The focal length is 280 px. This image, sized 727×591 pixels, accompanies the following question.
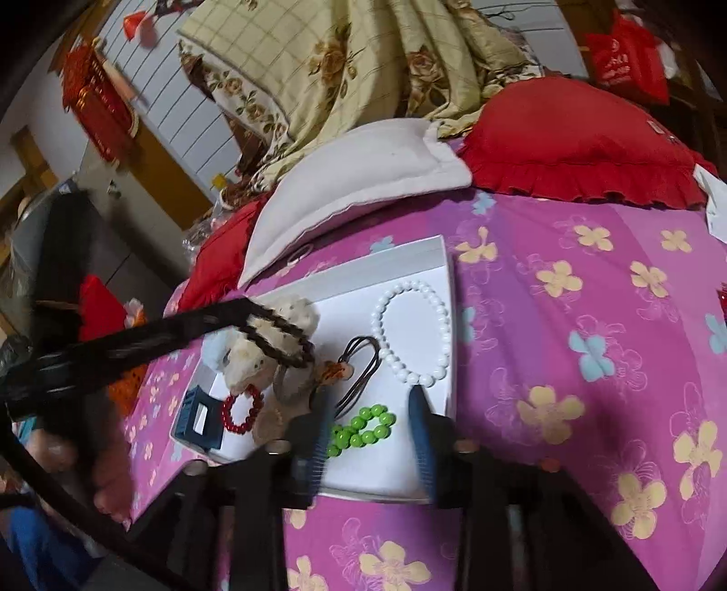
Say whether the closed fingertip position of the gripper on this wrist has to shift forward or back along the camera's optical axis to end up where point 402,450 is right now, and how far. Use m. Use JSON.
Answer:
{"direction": "forward", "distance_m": 0.039}

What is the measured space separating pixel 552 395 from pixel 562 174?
0.788 feet

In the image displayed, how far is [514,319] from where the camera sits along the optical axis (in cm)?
18.0

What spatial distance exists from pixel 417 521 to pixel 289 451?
0.359 ft

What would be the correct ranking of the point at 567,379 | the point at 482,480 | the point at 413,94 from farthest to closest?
the point at 413,94 > the point at 567,379 > the point at 482,480

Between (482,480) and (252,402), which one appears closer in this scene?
(482,480)

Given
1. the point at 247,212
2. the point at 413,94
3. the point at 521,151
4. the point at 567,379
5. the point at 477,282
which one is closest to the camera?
the point at 567,379

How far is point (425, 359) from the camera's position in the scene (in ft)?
0.66

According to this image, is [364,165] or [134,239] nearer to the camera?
[364,165]

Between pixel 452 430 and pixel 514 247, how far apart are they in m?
0.19

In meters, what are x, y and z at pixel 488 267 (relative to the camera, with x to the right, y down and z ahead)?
(0.105, -0.047, 0.222)

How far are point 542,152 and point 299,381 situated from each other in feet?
1.18

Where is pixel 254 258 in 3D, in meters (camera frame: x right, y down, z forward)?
(-0.196, -0.112, 0.454)

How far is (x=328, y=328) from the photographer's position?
283mm

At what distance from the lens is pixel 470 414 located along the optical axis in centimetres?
15.7

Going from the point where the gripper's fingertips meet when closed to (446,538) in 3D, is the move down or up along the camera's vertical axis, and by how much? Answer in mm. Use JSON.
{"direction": "down", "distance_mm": 83}

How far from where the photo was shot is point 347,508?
0.517 feet

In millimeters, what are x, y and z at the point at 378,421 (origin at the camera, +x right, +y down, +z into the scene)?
(8, 70, 190)

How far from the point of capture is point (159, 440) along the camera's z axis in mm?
347

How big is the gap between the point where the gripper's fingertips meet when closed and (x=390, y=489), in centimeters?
7.4

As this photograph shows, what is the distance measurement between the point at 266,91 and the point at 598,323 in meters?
1.10

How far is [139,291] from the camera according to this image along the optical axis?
1.14 m

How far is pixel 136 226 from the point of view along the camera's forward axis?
1.30 meters

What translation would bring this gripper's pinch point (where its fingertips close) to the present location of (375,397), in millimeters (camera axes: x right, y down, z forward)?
(6, 19, 75)

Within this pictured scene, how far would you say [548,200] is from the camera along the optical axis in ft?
0.77

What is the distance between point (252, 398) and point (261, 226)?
310 mm

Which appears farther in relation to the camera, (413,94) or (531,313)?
(413,94)
